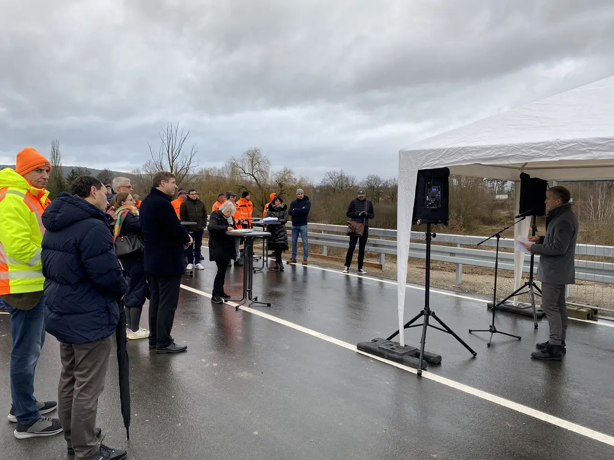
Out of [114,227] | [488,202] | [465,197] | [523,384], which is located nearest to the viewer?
[523,384]

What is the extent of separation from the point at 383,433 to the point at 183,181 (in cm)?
2607

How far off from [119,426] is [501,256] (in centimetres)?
763

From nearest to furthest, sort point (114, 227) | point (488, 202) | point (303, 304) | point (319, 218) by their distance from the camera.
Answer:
point (114, 227)
point (303, 304)
point (488, 202)
point (319, 218)

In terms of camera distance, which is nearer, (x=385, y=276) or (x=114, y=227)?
(x=114, y=227)

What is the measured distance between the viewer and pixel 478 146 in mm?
4680

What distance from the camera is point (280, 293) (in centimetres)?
857

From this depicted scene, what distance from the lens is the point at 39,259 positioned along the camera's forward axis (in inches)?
137

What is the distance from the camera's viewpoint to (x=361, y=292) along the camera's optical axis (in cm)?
869

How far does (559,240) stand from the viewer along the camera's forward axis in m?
5.29

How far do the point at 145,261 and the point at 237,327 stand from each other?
1.77 meters

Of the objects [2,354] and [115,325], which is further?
[2,354]

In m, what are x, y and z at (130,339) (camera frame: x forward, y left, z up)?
(5.74, 2.32, -1.44)

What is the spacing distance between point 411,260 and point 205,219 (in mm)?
8111

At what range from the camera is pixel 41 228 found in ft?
12.0

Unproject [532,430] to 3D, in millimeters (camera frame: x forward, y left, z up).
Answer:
(3602, -1865, -1656)

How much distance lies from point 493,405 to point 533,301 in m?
3.22

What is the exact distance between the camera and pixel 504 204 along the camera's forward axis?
40.4 feet

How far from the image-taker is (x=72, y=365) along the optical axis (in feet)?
10.2

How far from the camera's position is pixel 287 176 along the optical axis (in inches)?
1581

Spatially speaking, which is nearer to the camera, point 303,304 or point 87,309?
point 87,309

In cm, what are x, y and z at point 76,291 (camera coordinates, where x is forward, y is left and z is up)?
(295, 156, -41)

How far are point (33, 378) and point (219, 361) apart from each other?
6.35 feet
